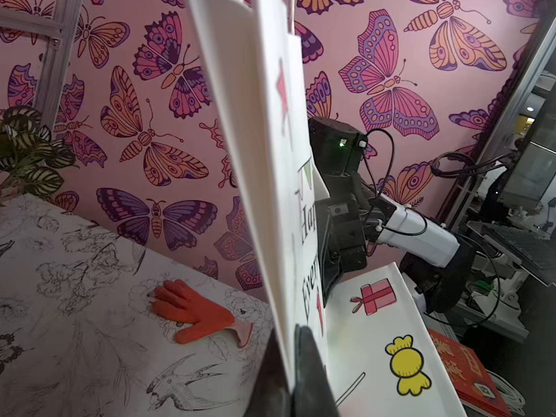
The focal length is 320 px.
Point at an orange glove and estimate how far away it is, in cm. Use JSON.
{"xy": [180, 304], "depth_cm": 66.9}
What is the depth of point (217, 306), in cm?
70.3
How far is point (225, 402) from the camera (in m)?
0.541
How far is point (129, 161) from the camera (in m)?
0.815
